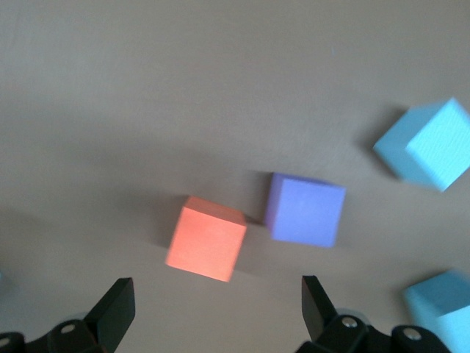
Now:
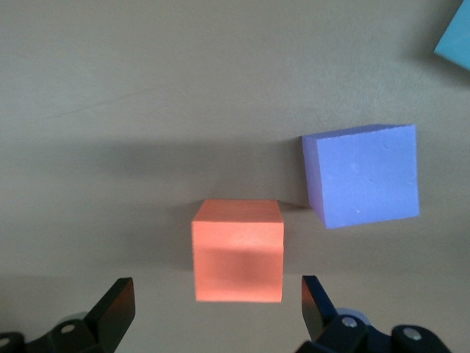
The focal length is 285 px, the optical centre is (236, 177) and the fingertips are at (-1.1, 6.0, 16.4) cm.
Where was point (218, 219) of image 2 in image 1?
[201, 211]
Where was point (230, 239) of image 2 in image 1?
[206, 227]
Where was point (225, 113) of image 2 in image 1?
[226, 138]
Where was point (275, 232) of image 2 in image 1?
[238, 231]
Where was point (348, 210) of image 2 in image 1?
[290, 231]
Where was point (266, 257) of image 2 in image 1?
[227, 247]
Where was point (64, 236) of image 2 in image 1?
[65, 188]
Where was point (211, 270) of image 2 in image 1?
[184, 245]
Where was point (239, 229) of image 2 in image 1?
[214, 222]
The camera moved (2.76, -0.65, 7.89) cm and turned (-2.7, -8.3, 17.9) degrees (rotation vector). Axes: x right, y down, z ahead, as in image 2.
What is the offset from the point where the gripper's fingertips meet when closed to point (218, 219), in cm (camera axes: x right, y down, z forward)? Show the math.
Same point in image 1: (201, 211)
Lens distortion: small
Without the rotation = (201, 211) rotated by (2.7, 8.3, -17.9) degrees = (252, 200)
Disparity in x = 252 − 218 = 34 px
Pixels from centre = 252 − 236 = 16 px
Depth = (focal length × move right − pixels from centre × move ahead) / disparity = (285 × 2.76 − 16 × 7.89) / 34 = (786.6 − 126.24) / 34 = 660.36 / 34 = 19.4 cm
Right of the camera = (x − centre x) × depth / focal length = (218 − 236) × 19.4 / 285 = -1.2 cm
Down from the camera = (y − centre y) × depth / focal length = (219 − 177) × 19.4 / 285 = 2.9 cm
Offset = (right, down, depth) − fingertips = (-1.2, 2.9, 19.4) − (-1.1, 6.0, 16.4) = (-0.1, -3.1, 3.0) cm
Between the fingers? no
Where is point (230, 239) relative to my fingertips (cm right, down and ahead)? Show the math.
Same point in image 1: (206, 227)
Lens distortion: small
Without the rotation = (206, 227) rotated by (2.7, 8.3, -17.9) degrees = (261, 214)
Disparity in x = 261 − 230 = 31 px
Pixels from centre = 261 − 236 = 25 px
Depth = (focal length × move right − pixels from centre × move ahead) / disparity = (285 × 2.76 − 25 × 7.89) / 31 = (786.6 − 197.25) / 31 = 589.35 / 31 = 19.0 cm
Right of the camera = (x − centre x) × depth / focal length = (230 − 236) × 19.0 / 285 = -0.4 cm
Down from the camera = (y − centre y) × depth / focal length = (239 − 177) × 19.0 / 285 = 4.1 cm
Offset = (right, down, depth) − fingertips = (-0.4, 4.1, 19.0) − (-1.1, 6.0, 16.4) = (0.7, -1.9, 2.6) cm
Between the fingers? no
